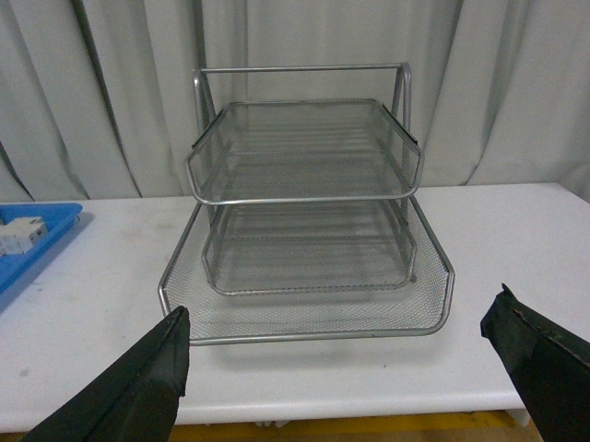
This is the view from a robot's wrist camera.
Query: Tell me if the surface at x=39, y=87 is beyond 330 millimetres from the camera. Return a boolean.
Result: True
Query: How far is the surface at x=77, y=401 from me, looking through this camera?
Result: 66 millimetres.
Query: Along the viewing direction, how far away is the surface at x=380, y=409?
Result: 358 millimetres.
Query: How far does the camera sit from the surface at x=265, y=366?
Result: 404 millimetres.
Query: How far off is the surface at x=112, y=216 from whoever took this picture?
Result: 706 millimetres.
